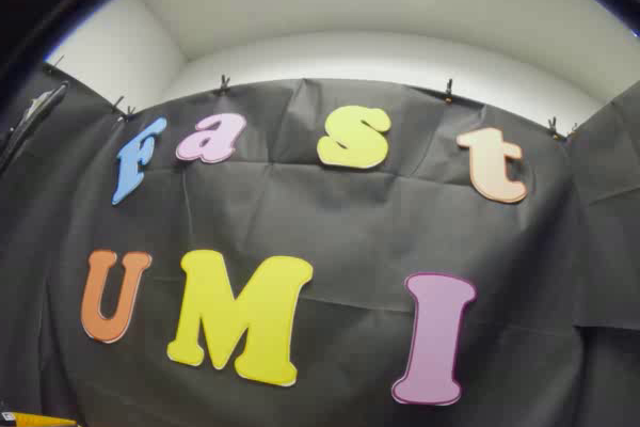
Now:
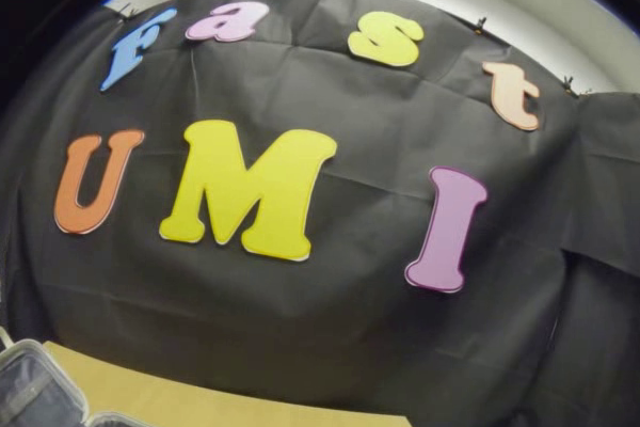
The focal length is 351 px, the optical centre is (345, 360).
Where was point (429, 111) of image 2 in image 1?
[405, 211]
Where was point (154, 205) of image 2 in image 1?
[162, 328]
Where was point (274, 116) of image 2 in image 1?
[254, 244]
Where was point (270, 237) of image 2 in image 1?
[259, 363]
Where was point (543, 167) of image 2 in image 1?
[539, 237]
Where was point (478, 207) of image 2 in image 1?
[466, 308]
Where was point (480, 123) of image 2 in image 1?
[461, 210]
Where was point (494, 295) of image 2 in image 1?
[503, 396]
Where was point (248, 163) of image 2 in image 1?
[235, 293]
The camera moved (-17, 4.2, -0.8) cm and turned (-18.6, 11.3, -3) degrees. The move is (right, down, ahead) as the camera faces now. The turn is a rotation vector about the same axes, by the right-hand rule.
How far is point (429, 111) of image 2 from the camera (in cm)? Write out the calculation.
Match in image 1: (405, 211)
Lens distortion: too large to triangulate
Depth by eye ≈ 61.5 cm
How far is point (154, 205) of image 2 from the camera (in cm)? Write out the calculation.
Match in image 1: (162, 328)
Lens distortion: too large to triangulate
Depth by eye ≈ 62.6 cm
